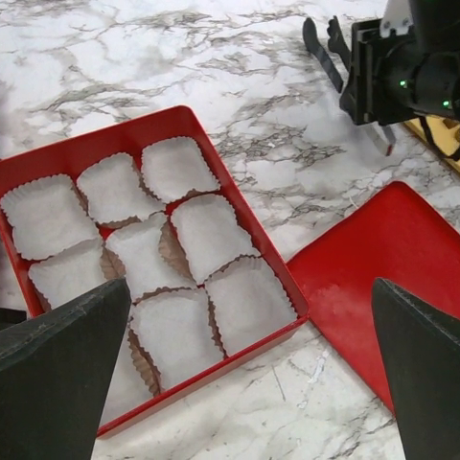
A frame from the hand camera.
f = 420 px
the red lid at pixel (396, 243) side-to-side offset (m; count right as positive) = 0.149
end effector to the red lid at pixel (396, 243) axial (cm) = 20.4
